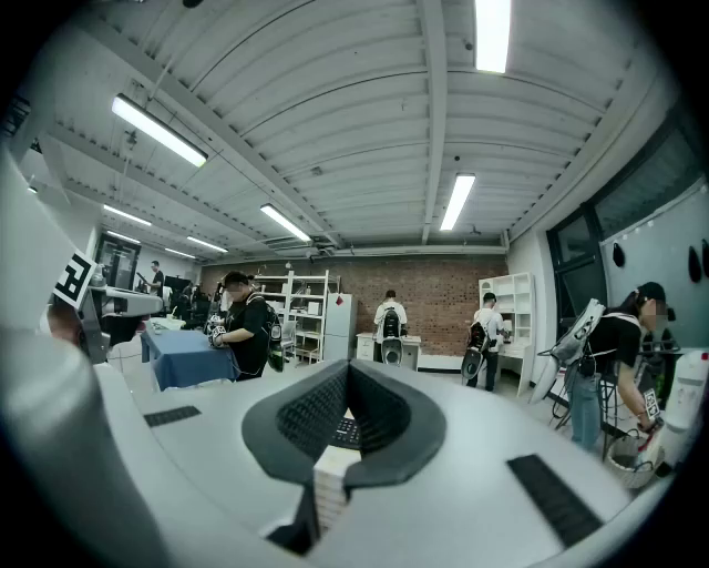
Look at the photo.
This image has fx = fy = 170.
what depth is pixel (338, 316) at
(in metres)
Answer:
3.29 meters
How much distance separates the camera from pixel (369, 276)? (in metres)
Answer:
3.88 meters
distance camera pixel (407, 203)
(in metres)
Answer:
2.45 meters
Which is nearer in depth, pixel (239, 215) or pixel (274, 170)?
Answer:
pixel (274, 170)
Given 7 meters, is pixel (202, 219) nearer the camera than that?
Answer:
yes
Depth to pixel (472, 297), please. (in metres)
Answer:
3.09 meters
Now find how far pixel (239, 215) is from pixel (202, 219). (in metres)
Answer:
1.14 meters
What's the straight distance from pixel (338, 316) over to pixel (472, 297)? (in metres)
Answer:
2.85 meters
